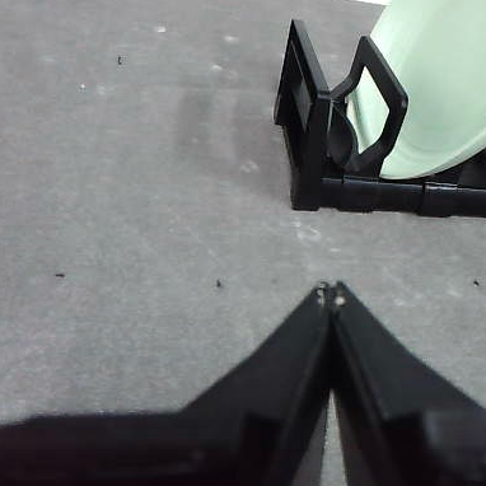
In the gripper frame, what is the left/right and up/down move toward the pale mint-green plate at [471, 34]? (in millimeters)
Right 94 mm and up 30 mm

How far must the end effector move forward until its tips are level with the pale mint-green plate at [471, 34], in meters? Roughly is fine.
0.29 m

